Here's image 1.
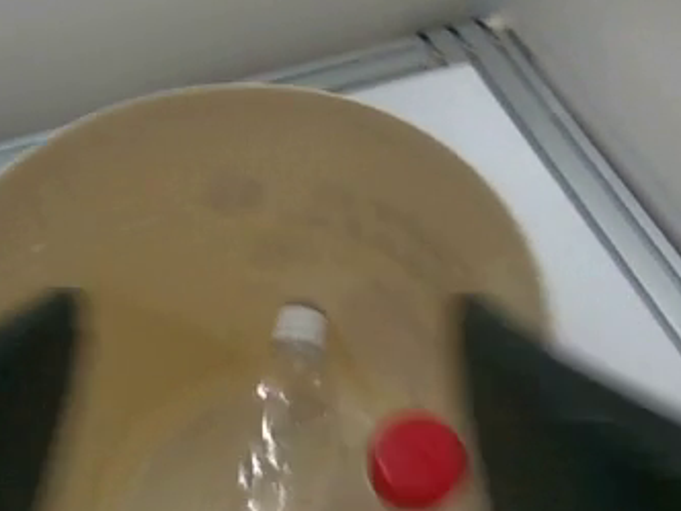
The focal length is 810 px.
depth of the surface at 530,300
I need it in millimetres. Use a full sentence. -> The picture puts the surface at 530,300 at a depth of 295 mm.
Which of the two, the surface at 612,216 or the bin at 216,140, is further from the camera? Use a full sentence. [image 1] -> As for the surface at 612,216 and the bin at 216,140, the farther away is the surface at 612,216.
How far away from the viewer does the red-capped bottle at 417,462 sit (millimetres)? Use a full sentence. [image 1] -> The distance between the lens and the red-capped bottle at 417,462 is 270 mm.
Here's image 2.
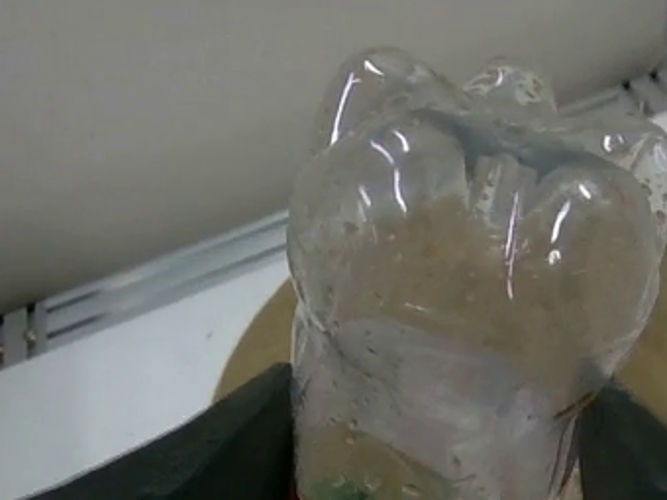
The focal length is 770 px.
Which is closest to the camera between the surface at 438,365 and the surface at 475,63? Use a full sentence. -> In this photo, of the surface at 438,365 and the surface at 475,63, the one closer to the camera is the surface at 438,365.
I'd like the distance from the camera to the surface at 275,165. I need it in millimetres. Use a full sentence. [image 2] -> In camera coordinates, the surface at 275,165 has a depth of 731 mm.
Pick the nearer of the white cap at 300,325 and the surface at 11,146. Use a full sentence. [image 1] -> Measured from the camera, the closer of the white cap at 300,325 and the surface at 11,146 is the white cap at 300,325.
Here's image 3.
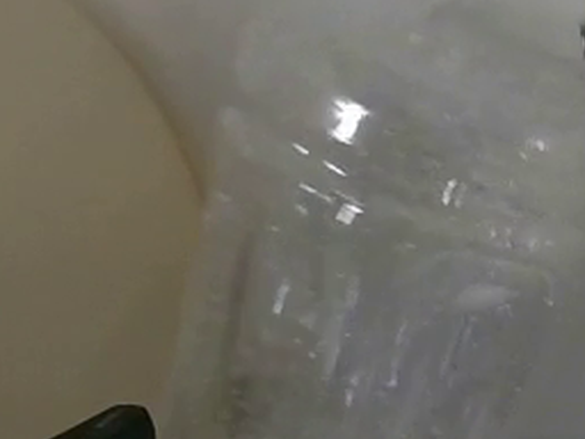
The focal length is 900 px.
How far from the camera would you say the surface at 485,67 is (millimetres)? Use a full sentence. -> The z-distance from the camera to the surface at 485,67 is 171 mm.
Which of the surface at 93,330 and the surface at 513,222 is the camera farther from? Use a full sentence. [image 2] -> Of the surface at 93,330 and the surface at 513,222, the more remote from the camera is the surface at 93,330.
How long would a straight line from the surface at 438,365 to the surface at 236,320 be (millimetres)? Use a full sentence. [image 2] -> The surface at 236,320 lies at a distance from the surface at 438,365 of about 568 mm.
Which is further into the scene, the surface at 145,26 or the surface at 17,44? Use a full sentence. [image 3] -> When the surface at 145,26 and the surface at 17,44 are compared by camera distance, the farther is the surface at 145,26.
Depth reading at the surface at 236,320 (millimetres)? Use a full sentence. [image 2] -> Seen from the camera, the surface at 236,320 lies at a depth of 665 mm.
